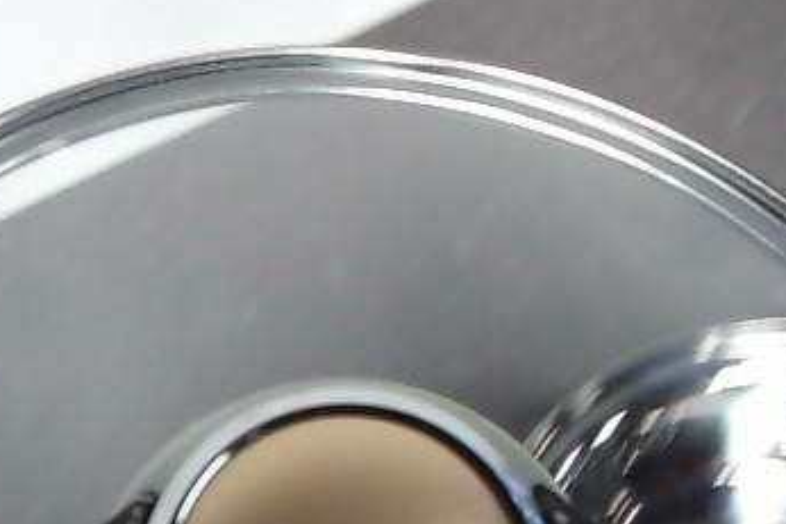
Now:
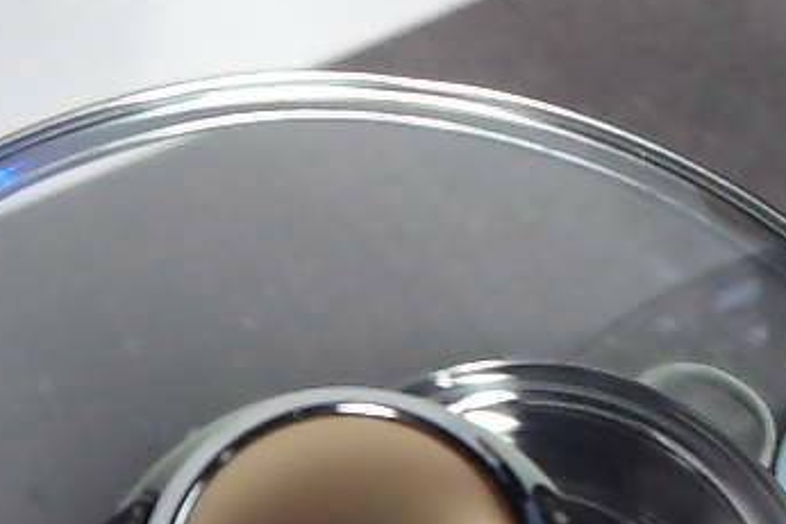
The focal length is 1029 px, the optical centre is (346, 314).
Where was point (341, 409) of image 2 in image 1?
moved
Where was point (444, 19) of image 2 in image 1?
out of view
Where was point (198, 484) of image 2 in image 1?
moved
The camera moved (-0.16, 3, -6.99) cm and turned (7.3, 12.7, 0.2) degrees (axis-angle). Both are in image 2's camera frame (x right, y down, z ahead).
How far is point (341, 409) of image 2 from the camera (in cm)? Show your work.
In image 1: it moved, so can't triangulate
Depth ≈ 11.4 cm
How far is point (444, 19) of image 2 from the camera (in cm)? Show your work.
In image 1: out of view, so can't triangulate
Depth ≈ 92.4 cm
